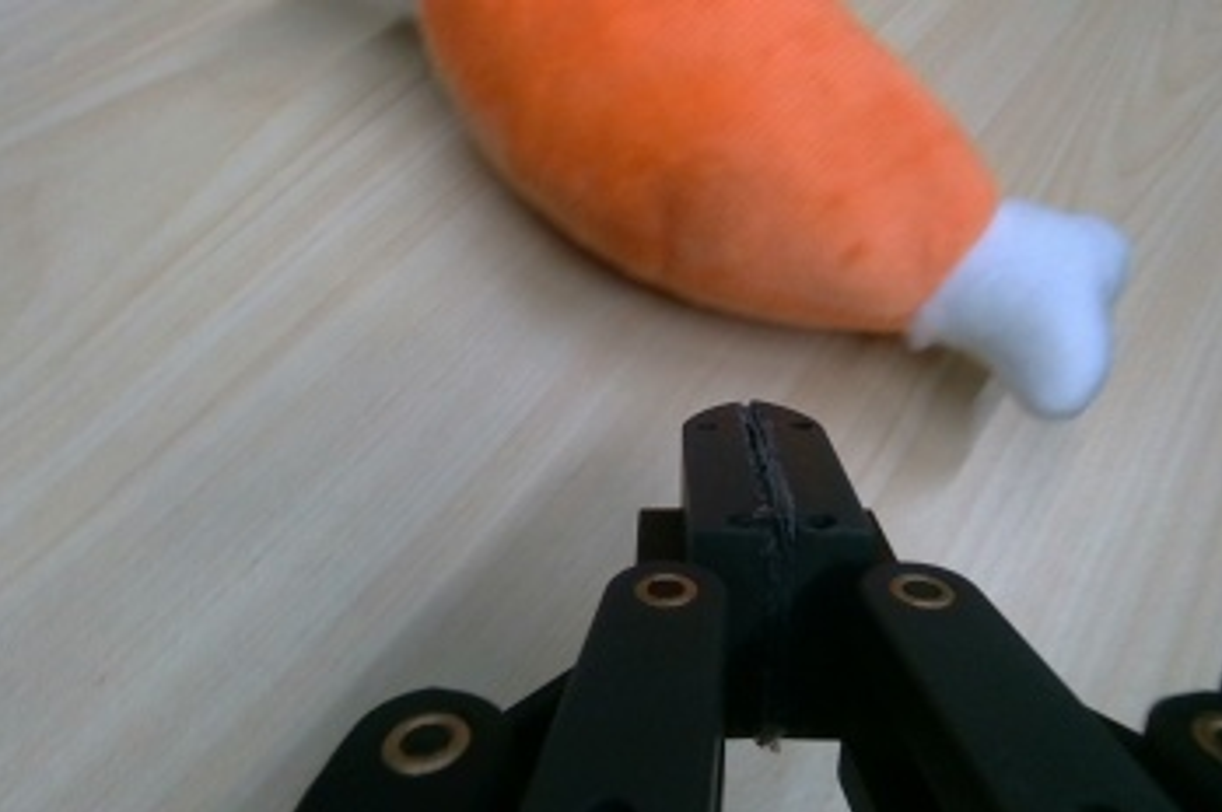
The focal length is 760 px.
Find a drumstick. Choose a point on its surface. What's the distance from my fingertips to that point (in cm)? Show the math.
Where the fingertips would meet: pixel (744, 470), depth ~ 11.4 cm
Drumstick: pixel (709, 159), depth ~ 13.6 cm
Forward = object depth - fingertip depth = 13.6 - 11.4 = 2.2 cm
Right of the fingertips ~ -0.4 cm
Down from the fingertips ~ -5.4 cm
Straight-line distance = sqrt(forward**2 + right**2 + down**2) = sqrt(2.2**2 + (-0.4)**2 + (-5.4)**2) = 5.8 cm
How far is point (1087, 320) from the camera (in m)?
0.146
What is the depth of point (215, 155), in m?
0.166
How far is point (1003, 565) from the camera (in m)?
0.160
